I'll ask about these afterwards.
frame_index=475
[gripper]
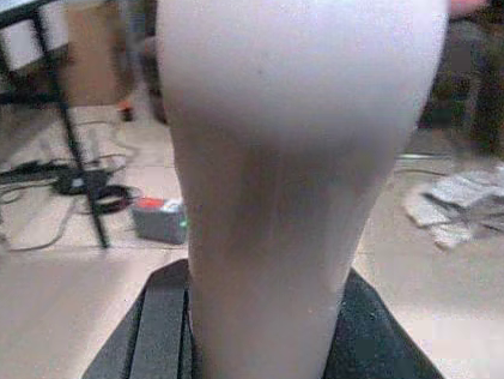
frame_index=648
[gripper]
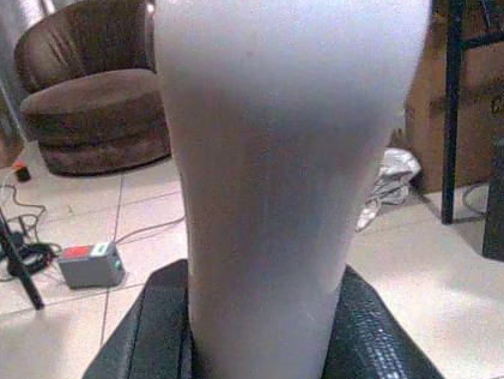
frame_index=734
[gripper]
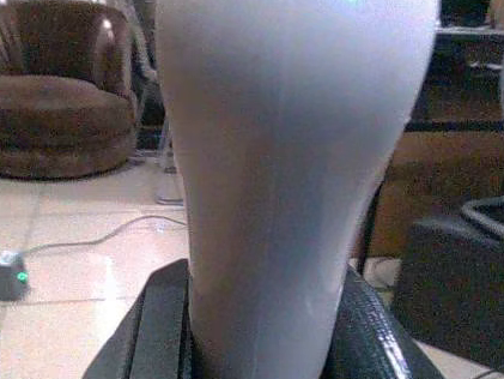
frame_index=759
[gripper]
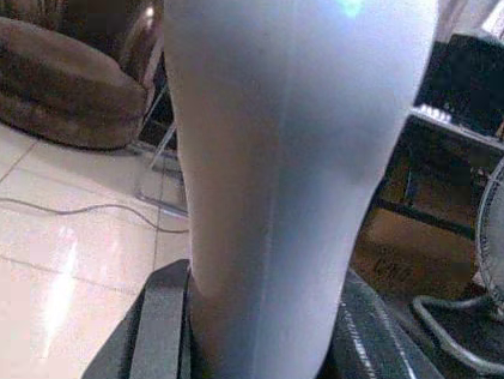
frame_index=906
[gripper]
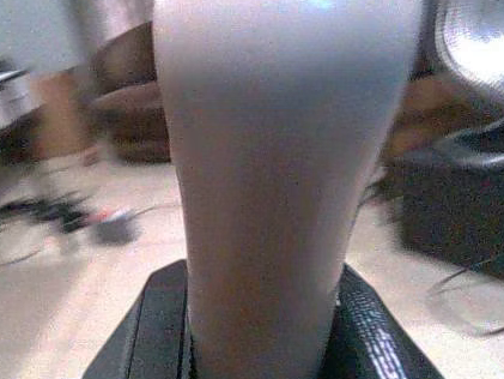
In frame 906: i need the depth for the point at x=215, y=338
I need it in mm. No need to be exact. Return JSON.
{"answer_mm": 63}

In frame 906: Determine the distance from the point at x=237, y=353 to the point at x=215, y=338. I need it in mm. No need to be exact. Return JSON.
{"answer_mm": 3}

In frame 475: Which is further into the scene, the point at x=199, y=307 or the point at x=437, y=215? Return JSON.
{"answer": "point at x=437, y=215"}

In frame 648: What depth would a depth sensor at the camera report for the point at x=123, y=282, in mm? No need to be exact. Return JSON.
{"answer_mm": 1257}

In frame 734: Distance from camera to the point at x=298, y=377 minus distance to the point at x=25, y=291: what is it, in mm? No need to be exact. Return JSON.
{"answer_mm": -1087}

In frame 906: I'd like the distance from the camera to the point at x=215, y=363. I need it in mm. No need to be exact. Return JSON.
{"answer_mm": 64}

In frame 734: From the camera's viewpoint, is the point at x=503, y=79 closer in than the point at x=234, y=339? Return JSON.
{"answer": false}

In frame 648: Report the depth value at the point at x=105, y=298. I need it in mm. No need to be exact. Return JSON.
{"answer_mm": 1203}

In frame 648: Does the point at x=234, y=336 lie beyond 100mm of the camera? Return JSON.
{"answer": false}

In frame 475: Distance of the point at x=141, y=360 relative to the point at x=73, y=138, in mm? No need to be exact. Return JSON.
{"answer_mm": 1144}

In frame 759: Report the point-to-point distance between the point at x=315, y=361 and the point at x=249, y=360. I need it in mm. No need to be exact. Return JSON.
{"answer_mm": 9}

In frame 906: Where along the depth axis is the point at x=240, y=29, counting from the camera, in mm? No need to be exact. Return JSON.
{"answer_mm": 56}

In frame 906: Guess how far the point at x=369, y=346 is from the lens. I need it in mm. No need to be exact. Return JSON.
{"answer_mm": 66}

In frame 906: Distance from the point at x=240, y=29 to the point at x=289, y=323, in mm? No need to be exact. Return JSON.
{"answer_mm": 35}

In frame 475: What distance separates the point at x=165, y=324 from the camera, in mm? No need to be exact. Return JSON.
{"answer_mm": 66}

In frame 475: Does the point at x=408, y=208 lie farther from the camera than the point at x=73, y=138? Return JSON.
{"answer": true}

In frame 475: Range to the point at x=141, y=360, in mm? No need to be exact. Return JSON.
{"answer_mm": 61}

